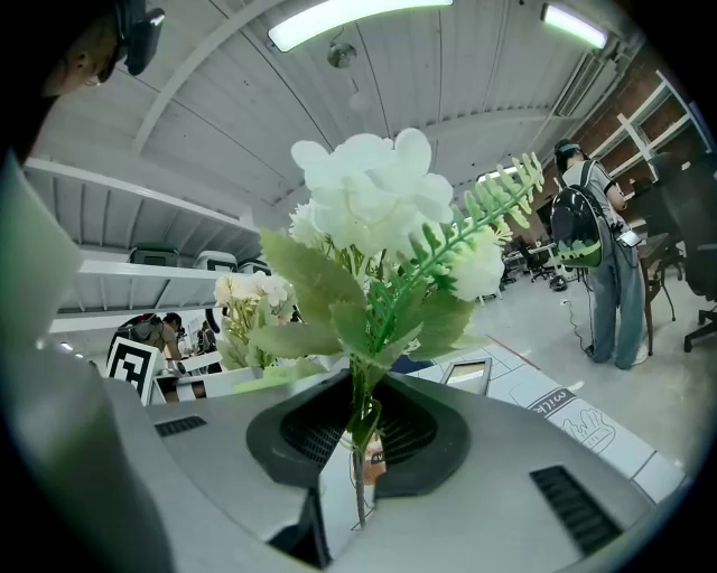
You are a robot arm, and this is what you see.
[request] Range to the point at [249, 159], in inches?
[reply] 56.0 in
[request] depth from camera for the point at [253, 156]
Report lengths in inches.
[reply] 55.5 in
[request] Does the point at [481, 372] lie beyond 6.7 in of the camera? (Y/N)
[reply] Y
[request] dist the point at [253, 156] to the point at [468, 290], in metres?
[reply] 2.345 m
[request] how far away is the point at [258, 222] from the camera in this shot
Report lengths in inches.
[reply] 78.9 in
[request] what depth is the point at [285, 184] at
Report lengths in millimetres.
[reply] 2020 mm
